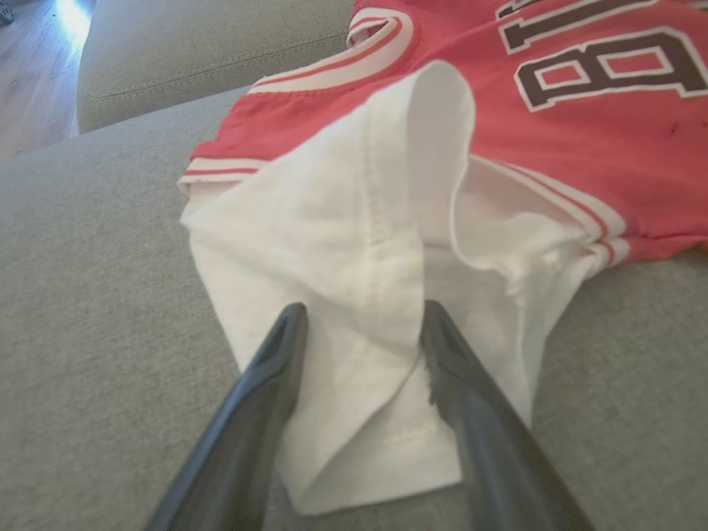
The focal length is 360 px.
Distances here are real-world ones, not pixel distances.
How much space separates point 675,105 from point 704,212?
0.050m

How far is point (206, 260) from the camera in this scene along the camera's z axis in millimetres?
121

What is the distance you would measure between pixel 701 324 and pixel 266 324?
0.123m

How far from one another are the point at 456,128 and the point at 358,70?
0.403 ft

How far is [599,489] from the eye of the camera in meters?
0.075

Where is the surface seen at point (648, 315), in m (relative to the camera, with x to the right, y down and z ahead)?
(0.083, 0.014, 0.097)

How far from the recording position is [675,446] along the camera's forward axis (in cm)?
7.8

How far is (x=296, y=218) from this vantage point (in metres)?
0.107

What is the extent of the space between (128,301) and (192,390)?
0.045 meters

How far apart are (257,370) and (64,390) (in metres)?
0.068

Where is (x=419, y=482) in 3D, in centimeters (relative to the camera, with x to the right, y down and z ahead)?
(1.5, 4.9, 7.8)

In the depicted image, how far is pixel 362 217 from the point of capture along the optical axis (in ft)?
0.321

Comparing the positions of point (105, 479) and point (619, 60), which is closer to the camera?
point (105, 479)

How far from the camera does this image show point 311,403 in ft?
0.298

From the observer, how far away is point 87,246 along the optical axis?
0.143m

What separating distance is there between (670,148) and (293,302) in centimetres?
14.1

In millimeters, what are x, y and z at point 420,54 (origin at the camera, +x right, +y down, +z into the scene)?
(36, -114, 197)

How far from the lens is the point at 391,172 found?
0.307 ft

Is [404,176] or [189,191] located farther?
[189,191]

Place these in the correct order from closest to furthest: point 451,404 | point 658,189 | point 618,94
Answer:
point 451,404
point 658,189
point 618,94

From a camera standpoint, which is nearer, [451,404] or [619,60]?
[451,404]

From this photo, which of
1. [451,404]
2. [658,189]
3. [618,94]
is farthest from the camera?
[618,94]

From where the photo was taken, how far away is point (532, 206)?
0.106 meters
